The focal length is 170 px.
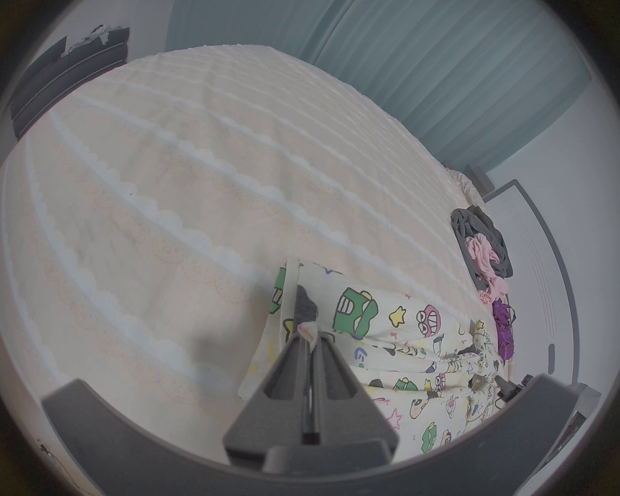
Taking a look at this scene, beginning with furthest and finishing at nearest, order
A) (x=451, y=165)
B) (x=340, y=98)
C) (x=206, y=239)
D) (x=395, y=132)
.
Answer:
(x=451, y=165) > (x=395, y=132) > (x=340, y=98) > (x=206, y=239)

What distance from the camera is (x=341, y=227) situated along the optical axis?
0.185 meters

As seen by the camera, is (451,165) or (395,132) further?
(451,165)

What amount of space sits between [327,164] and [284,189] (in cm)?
9.6

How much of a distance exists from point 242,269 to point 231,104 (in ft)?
0.865

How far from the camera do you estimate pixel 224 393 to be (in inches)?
3.12

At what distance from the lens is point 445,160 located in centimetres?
114.3

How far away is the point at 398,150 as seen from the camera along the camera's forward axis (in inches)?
17.87

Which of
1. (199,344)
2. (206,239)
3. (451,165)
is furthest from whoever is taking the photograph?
(451,165)

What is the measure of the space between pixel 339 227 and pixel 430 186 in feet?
1.611

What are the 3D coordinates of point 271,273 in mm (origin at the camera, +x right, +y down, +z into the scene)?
(-30, 20, 129)

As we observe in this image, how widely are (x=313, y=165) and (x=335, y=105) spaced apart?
0.349 metres

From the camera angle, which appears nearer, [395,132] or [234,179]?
[234,179]

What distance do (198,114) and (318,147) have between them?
183 millimetres

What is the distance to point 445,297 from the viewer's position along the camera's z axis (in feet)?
0.778

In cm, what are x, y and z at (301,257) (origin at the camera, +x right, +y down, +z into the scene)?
(-0.7, 0.9, 14.5)

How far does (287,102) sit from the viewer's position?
27.2 cm

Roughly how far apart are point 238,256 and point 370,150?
0.356 metres

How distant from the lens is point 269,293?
4.81 inches

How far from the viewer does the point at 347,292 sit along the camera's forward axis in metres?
0.131

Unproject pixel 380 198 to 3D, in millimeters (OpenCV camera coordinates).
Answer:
(114, -81, 253)

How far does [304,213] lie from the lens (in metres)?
0.169

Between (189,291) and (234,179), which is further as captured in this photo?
(234,179)
